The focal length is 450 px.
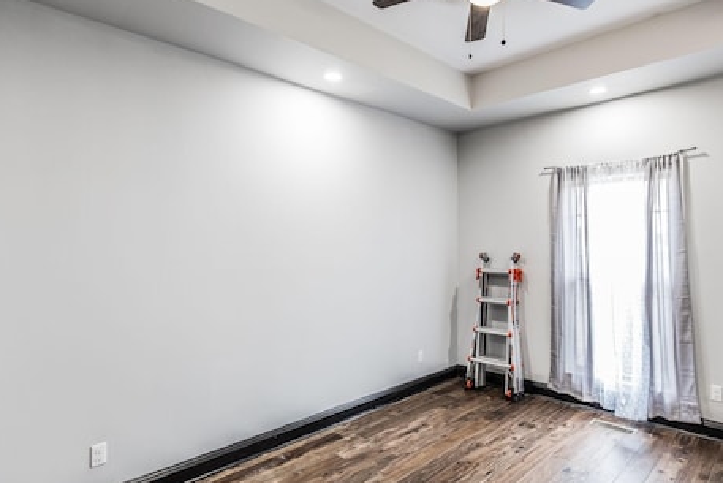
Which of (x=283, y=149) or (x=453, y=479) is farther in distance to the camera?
(x=283, y=149)

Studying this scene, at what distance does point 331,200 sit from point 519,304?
213 cm

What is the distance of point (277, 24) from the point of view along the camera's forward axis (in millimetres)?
2726

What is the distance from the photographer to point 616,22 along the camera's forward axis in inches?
117

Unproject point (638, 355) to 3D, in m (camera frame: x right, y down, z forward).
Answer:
(2.23, 0.92, 3.33)

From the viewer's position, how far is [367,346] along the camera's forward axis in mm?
3955

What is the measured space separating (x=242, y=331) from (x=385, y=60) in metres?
2.19

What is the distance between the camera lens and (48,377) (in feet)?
8.07

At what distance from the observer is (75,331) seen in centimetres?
254

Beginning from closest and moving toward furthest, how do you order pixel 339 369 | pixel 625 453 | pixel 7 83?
1. pixel 7 83
2. pixel 625 453
3. pixel 339 369

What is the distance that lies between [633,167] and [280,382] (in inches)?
128

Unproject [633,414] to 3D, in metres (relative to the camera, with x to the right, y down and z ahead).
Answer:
(2.21, 1.40, 3.35)

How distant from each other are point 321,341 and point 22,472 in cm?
187

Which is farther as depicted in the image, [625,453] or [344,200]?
[344,200]

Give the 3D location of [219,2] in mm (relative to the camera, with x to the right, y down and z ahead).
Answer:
(-735, -1262, 2492)

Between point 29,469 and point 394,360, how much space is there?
2657mm

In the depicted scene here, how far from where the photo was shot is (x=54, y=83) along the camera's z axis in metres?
2.53

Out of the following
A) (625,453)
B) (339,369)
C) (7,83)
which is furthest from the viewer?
(339,369)

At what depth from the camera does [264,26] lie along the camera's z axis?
267cm

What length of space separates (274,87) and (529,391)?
3.52m

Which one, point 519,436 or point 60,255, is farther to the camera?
point 519,436

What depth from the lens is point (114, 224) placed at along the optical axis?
268 centimetres

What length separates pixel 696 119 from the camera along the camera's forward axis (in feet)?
10.3
